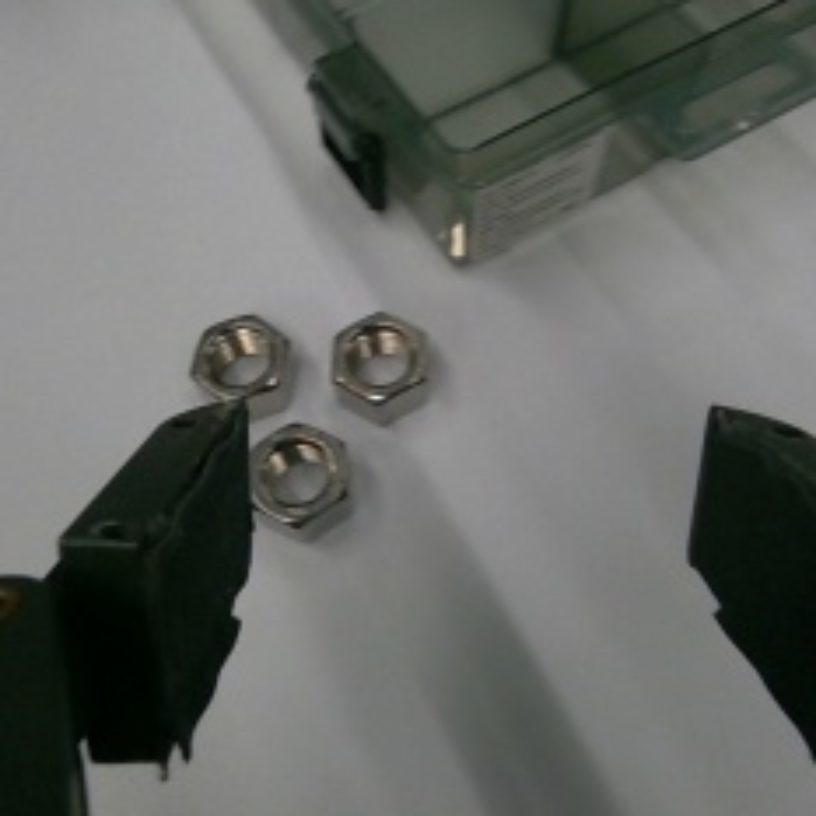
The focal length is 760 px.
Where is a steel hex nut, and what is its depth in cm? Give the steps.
Pixel: (299, 457)
Edge pixels: (299, 425), (299, 537)
Span in pixels = 537 − 425 = 112 px
Real span ≈ 2.4 cm
Depth = focal length × real span / span in pixels = 760 × 2.4 / 112 = 16.3 cm
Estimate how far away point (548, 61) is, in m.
0.21
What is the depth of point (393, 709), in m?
0.15
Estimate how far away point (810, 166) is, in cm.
19.4
